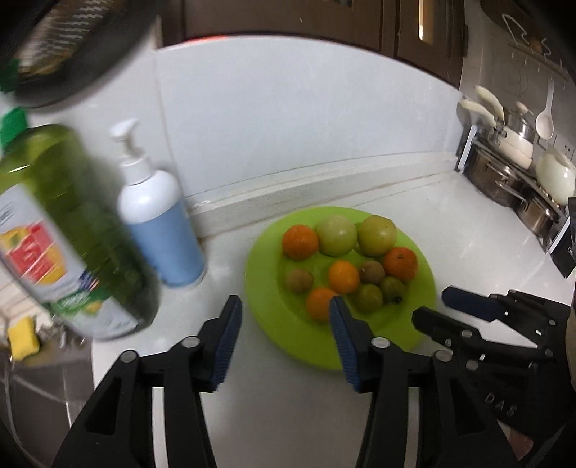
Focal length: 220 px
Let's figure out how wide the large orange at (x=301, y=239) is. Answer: 4.1 cm
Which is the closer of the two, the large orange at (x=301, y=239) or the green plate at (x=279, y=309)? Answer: The green plate
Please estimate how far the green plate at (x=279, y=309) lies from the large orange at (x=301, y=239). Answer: 7.9 cm
